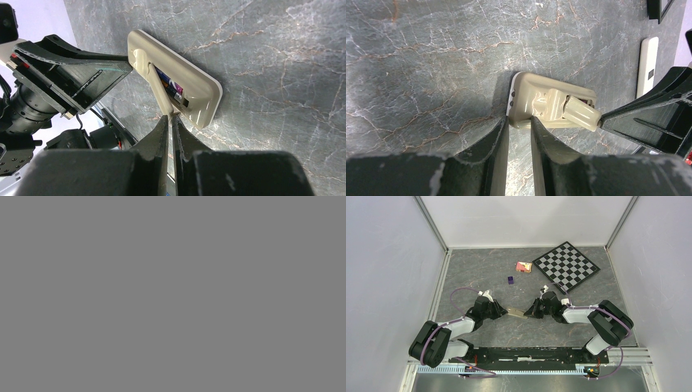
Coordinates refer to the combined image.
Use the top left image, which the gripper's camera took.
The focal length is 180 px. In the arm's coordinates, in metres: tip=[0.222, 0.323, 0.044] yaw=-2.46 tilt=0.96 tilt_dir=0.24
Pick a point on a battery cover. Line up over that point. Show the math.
Battery cover: at (159, 87)
Going straight down, the gripper lands at: (184, 111)
Error right in the image ~ -0.026 m
Error up in the image ~ 0.016 m
Image right, in the arm's axes = (cos(yaw), sin(yaw)) = (cos(-2.46), sin(-2.46)) = (-0.777, -0.630)
Image up, in the arm's axes = (-sin(yaw), cos(yaw)) = (0.630, -0.777)
Move = error right * image right + error up * image up = -0.026 * (-0.777, -0.630) + 0.016 * (0.630, -0.777) = (0.030, 0.004) m
New position = tip + move = (0.222, 0.323) + (0.030, 0.004) = (0.252, 0.327) m
Length of the move = sqrt(0.030**2 + 0.004**2) = 0.030 m
Lined up to begin with (within 0.02 m)? 0.030 >= 0.02, so no
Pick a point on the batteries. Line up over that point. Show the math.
Batteries: at (173, 87)
Going straight down, the gripper lands at: (184, 111)
Error right in the image ~ -0.019 m
Error up in the image ~ 0.017 m
Image right, in the arm's axes = (cos(yaw), sin(yaw)) = (cos(-2.46), sin(-2.46)) = (-0.777, -0.630)
Image up, in the arm's axes = (-sin(yaw), cos(yaw)) = (0.630, -0.777)
Move = error right * image right + error up * image up = -0.019 * (-0.777, -0.630) + 0.017 * (0.630, -0.777) = (0.025, -0.001) m
New position = tip + move = (0.222, 0.323) + (0.025, -0.001) = (0.247, 0.322) m
Length of the move = sqrt(0.025**2 + (-0.001)**2) = 0.025 m
Lined up to begin with (within 0.02 m)? 0.025 >= 0.02, so no
